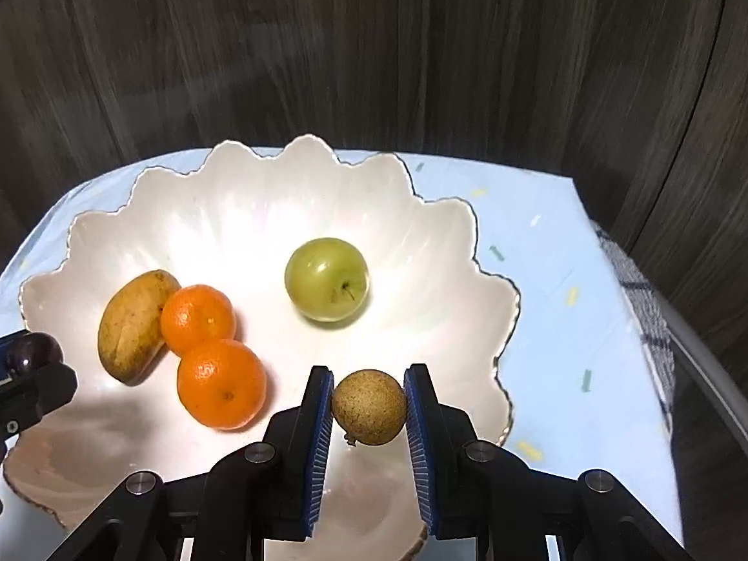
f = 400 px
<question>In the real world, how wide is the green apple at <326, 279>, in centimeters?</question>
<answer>4.9 cm</answer>
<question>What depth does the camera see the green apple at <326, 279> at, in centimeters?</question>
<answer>21.3 cm or so.</answer>
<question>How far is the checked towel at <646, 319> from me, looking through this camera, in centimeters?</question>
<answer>Close to 23.6 cm.</answer>
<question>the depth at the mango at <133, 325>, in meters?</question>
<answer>I'd say 0.205 m.</answer>
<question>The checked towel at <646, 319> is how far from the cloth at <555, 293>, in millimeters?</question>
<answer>Straight line: 77 mm.</answer>
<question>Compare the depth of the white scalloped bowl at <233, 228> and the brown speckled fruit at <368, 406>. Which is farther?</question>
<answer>the white scalloped bowl</answer>
